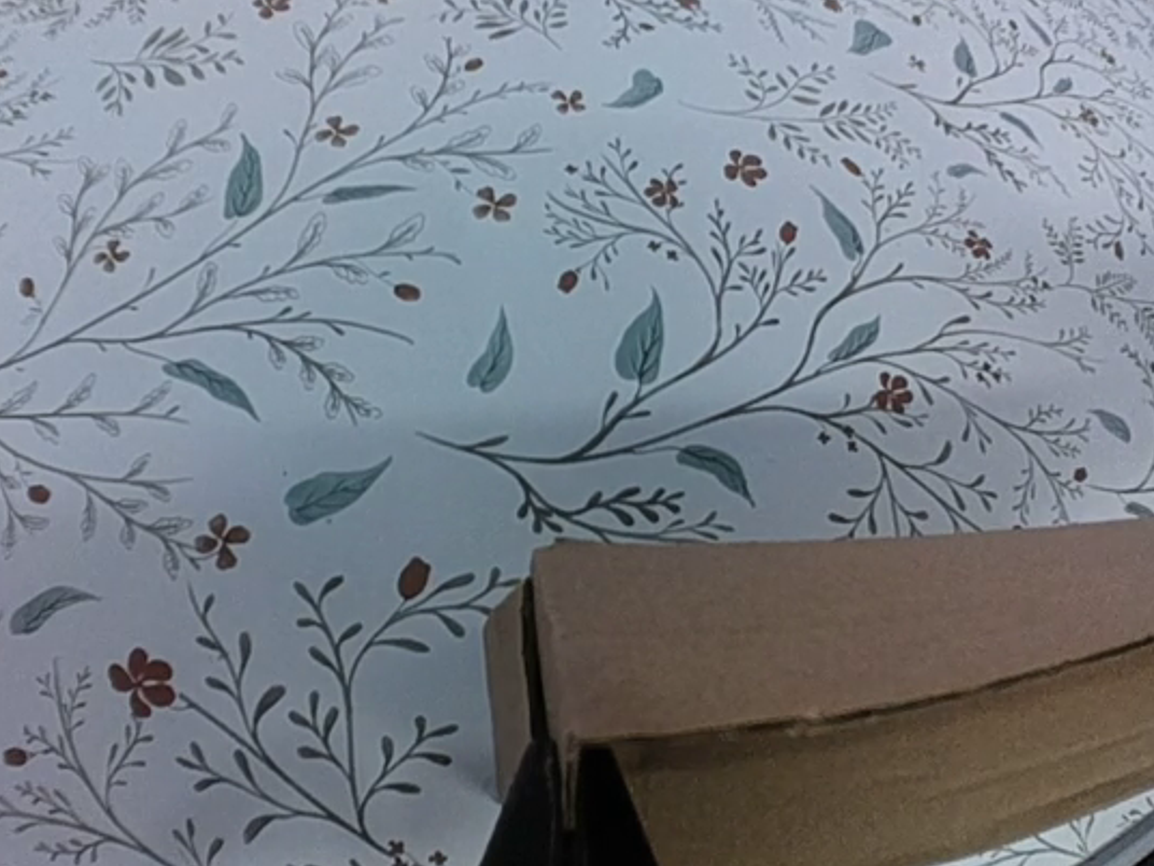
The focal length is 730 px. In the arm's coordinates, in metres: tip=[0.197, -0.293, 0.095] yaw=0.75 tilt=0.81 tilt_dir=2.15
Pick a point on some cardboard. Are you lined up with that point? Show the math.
Cardboard: pixel (827, 716)
Where the gripper would land if lowered vertically: (508, 721)
Error right in the image ~ 0.023 m
Error up in the image ~ 0.009 m
Image right, in the arm's axes = (cos(yaw), sin(yaw)) = (cos(0.75), sin(0.75)) = (0.732, 0.682)
Image up, in the arm's axes = (-sin(yaw), cos(yaw)) = (-0.682, 0.732)
Move = error right * image right + error up * image up = 0.023 * (0.732, 0.682) + 0.009 * (-0.682, 0.732) = (0.011, 0.022) m
Goal = tip + move = (0.197, -0.293) + (0.011, 0.022) = (0.208, -0.271) m
Distance to move = sqrt(0.011**2 + 0.022**2) = 0.025 m
Lined up (within 0.02 m)? 0.025 >= 0.02, so no
